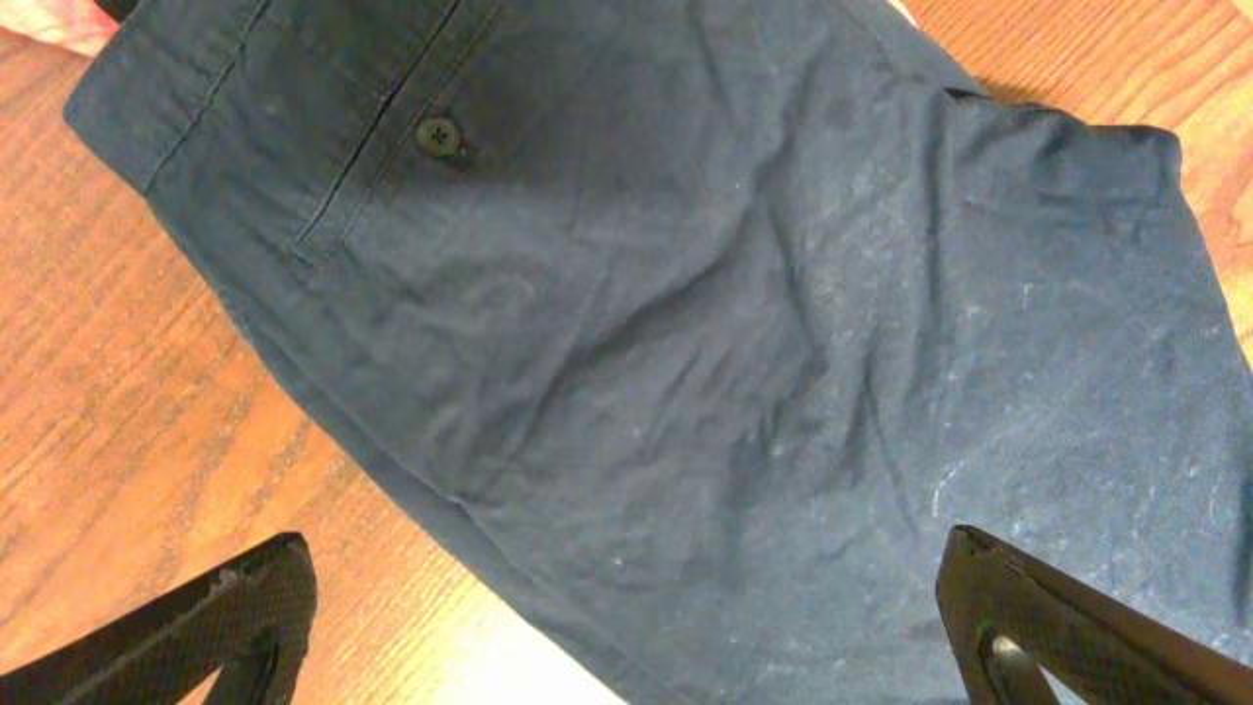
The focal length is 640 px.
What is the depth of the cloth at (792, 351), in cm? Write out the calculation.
True size ≈ 39.8 cm
Endpoints: (259, 351), (1240, 351)
Size in the image = 1240 − 259 = 981 px
Distance from the camera = focal length × true size ÷ size in the image = 640 × 39.8 ÷ 981 = 26.0 cm
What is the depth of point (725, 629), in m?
0.259
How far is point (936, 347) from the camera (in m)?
0.250
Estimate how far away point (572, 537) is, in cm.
24.9
